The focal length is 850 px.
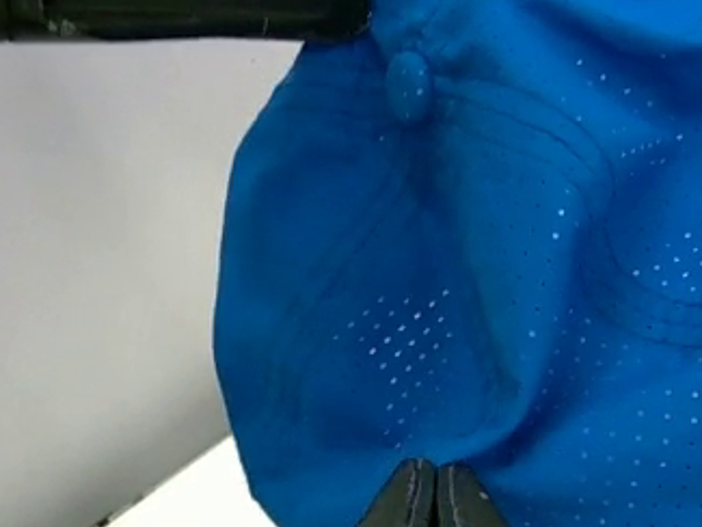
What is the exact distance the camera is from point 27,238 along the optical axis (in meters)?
0.544

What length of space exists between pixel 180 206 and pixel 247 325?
41.7 centimetres

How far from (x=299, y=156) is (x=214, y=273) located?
44.4 cm

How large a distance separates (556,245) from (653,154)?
2.9 cm

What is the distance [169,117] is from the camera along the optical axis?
1.814 feet

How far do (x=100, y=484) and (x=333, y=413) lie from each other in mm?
542

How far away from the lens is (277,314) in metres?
0.177

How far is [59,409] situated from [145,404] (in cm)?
6.2

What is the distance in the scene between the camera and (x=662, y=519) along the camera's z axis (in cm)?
14.9

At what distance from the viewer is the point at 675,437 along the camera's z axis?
0.493ft

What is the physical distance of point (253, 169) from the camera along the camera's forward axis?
188 millimetres

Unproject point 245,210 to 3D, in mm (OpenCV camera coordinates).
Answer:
(-22, -11, 186)

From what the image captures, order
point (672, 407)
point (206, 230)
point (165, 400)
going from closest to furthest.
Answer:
1. point (672, 407)
2. point (206, 230)
3. point (165, 400)

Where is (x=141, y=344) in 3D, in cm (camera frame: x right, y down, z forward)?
(-14.8, 5.9, 61.8)

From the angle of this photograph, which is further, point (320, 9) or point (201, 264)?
point (201, 264)

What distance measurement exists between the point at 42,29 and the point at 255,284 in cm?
6.1

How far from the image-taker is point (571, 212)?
15.4 centimetres

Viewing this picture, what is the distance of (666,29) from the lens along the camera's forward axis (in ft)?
0.519

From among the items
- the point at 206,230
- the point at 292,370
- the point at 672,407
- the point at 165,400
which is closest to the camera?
the point at 672,407

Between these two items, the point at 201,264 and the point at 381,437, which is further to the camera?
the point at 201,264

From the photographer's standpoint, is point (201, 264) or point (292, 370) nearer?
point (292, 370)

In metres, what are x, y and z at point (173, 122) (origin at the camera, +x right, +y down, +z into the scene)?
(-0.109, -0.086, 0.555)

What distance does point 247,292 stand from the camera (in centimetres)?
18.1
